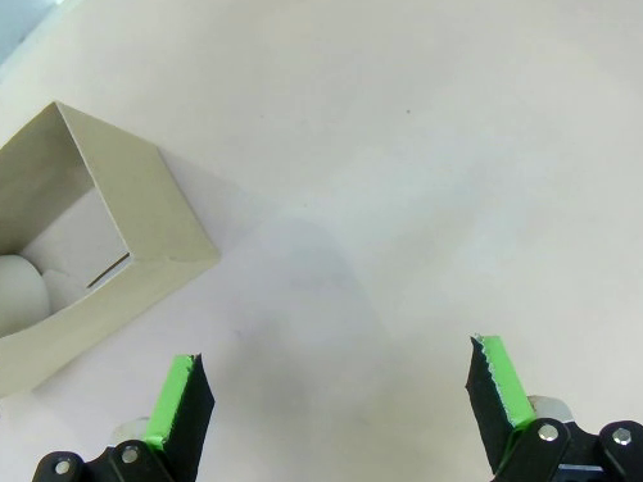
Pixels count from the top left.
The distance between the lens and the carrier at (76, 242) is 27.2 cm.
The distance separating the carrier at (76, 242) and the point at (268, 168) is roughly 13.7 cm.
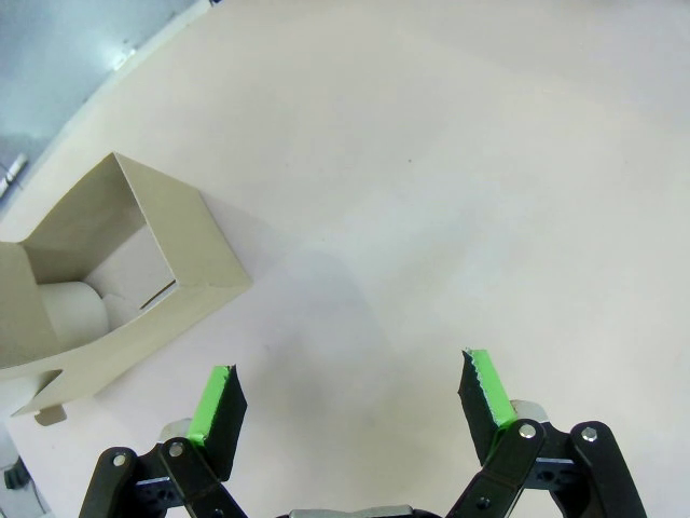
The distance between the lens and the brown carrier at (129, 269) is 26.9 cm.
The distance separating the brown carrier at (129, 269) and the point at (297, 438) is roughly 17.6 cm.
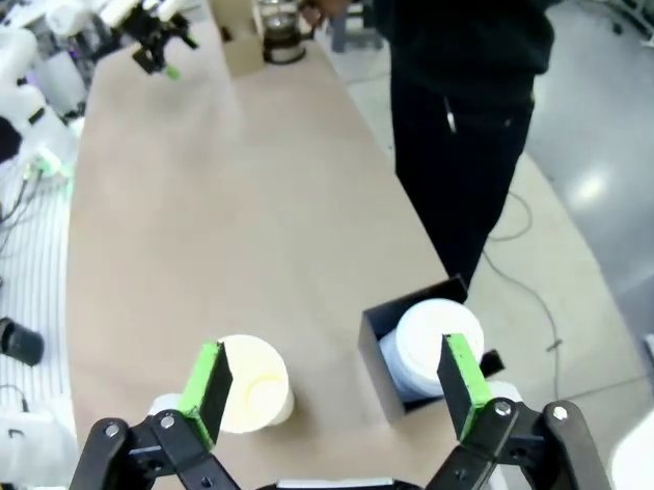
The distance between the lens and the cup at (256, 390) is 31.8 cm.
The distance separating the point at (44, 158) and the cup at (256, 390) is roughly 94.0 cm.
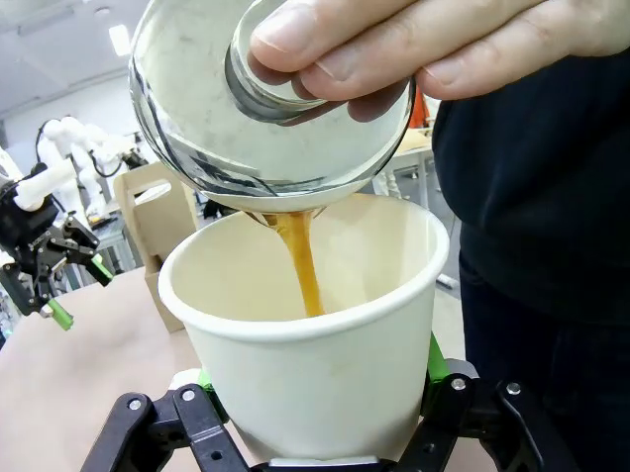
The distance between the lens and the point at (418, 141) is 172.2 cm.
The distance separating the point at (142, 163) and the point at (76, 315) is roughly 167.4 cm.
